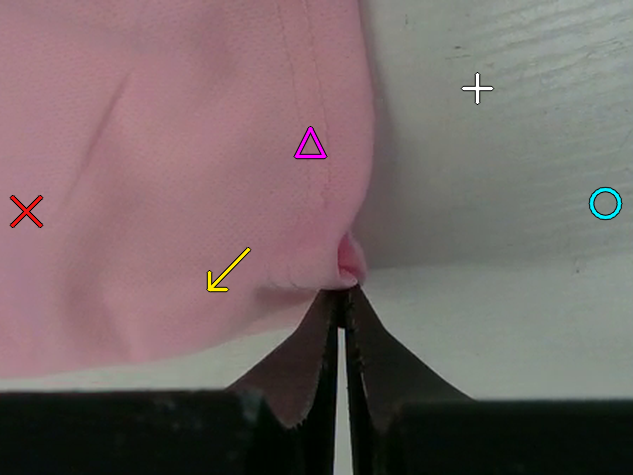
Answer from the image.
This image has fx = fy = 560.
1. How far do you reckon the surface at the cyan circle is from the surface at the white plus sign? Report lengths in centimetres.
Around 4.5 cm
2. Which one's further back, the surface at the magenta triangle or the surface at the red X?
The surface at the red X
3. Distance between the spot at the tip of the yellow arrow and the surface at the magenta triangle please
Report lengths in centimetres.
Around 5.7 cm
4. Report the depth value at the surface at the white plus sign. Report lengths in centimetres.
Around 12.4 cm
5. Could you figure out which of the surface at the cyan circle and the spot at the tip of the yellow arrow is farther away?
The spot at the tip of the yellow arrow
